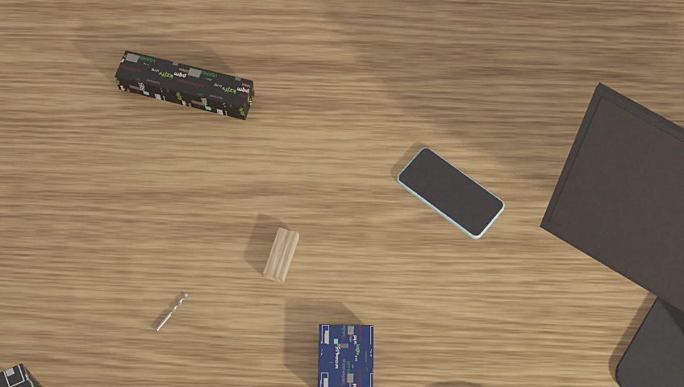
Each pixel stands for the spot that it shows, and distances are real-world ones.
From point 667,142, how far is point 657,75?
23.07 inches

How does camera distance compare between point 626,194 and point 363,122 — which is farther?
point 363,122

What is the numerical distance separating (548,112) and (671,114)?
176 millimetres

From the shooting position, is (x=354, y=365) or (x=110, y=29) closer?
(x=354, y=365)

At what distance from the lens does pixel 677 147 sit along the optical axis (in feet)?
3.67

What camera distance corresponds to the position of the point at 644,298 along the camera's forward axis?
153.1cm

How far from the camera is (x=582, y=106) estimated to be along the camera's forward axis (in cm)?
165.4

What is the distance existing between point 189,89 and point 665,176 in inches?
28.27

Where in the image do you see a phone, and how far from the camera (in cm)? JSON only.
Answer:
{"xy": [450, 193], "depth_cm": 158.7}

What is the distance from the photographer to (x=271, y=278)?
153.7 centimetres

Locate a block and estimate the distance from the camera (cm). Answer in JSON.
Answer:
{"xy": [281, 255], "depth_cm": 153.7}

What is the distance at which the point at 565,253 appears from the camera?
1.56 meters

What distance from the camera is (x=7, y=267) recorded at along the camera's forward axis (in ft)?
5.08

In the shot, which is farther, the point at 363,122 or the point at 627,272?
the point at 363,122

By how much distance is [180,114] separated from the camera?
164.6 centimetres

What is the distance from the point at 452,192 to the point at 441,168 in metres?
0.04

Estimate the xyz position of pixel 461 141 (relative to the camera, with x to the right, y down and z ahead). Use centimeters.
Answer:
(17.0, -7.4, 162.9)

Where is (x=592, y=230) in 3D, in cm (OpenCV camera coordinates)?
(29.7, 4.4, 135.8)

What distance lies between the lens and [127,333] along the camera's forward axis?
4.953ft
